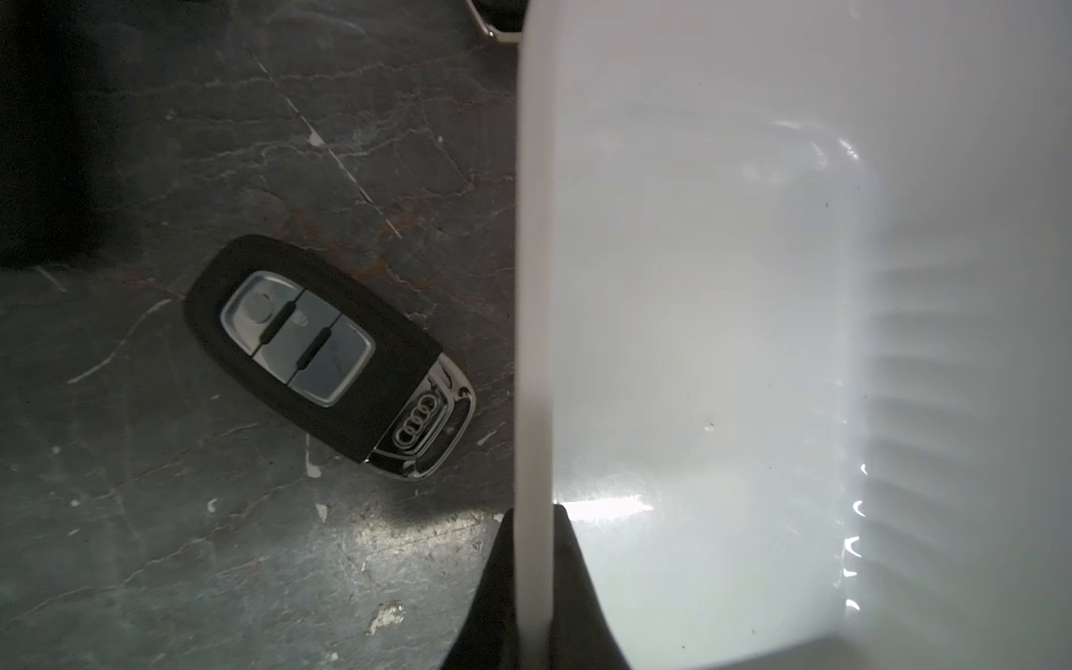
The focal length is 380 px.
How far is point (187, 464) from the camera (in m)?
0.109
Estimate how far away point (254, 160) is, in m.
0.110
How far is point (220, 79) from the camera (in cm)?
10.8
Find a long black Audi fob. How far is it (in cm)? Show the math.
Pixel: (318, 347)
Opposite edges: (287, 417), (373, 294)
Span in pixels = √((373 - 287)² + (417 - 294)²) = 150 px
True span ≈ 3.9 cm
Distance from the camera = focal length · true span / span in pixels = 380 · 3.9 / 150 = 9.9 cm
